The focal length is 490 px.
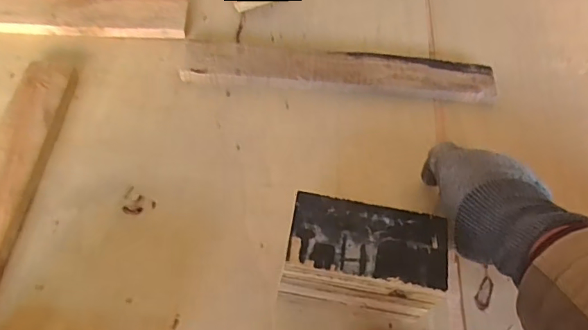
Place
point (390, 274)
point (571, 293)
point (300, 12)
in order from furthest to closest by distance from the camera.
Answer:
point (300, 12) > point (390, 274) > point (571, 293)

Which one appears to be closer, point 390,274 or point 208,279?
point 390,274

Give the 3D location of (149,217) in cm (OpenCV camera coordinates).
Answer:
(-13.2, 4.8, 44.6)

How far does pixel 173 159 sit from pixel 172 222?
0.219 feet

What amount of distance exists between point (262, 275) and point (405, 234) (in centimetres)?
13.5

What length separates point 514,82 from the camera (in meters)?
0.57

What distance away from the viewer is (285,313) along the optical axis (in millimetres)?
409

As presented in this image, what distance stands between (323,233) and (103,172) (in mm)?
232

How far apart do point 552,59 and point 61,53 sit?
1.865 feet

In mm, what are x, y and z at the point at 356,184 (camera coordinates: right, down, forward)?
(61, 19, 476)

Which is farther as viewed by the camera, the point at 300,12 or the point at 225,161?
the point at 300,12

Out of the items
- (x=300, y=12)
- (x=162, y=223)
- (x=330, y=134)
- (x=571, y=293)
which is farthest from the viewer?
(x=300, y=12)

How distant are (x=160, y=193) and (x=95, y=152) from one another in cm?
7.9

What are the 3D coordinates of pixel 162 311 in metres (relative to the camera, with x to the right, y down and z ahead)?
(-0.107, 0.120, 0.399)

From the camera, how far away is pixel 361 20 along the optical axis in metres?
0.61

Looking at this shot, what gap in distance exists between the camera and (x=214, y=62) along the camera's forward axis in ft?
1.75

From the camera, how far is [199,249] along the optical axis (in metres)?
0.43

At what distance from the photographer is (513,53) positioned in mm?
594

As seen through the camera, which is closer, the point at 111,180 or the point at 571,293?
the point at 571,293

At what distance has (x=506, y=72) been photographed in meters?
0.58

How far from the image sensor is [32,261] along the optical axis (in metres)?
0.42

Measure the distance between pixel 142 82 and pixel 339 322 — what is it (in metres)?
0.32

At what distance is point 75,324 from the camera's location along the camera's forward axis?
38.7cm
